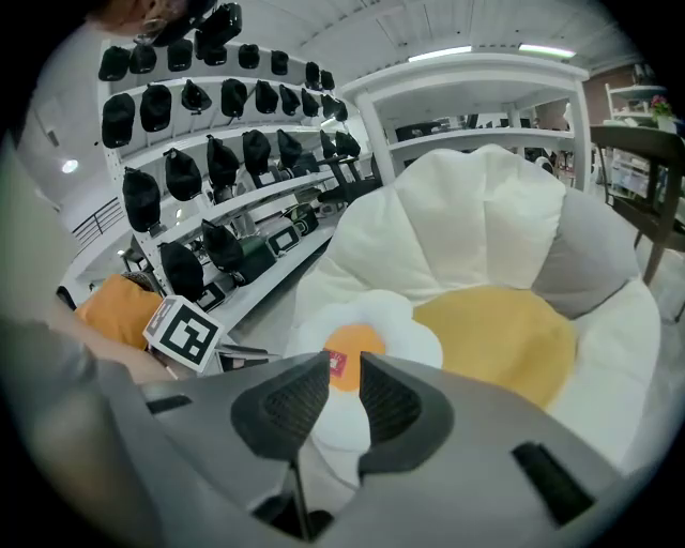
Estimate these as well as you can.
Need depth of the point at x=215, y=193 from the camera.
64.4 centimetres
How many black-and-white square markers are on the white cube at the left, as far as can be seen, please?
One
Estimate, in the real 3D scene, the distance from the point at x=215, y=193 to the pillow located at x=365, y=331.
94.5 centimetres
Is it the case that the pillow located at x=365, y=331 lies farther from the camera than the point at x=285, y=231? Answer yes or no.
no
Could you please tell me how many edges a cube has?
A cube has twelve edges.
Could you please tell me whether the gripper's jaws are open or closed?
Slightly open
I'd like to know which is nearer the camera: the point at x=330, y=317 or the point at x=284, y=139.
the point at x=330, y=317
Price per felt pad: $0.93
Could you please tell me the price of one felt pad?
One felt pad costs $0.93.
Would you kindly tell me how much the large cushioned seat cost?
Can't tell from the photo
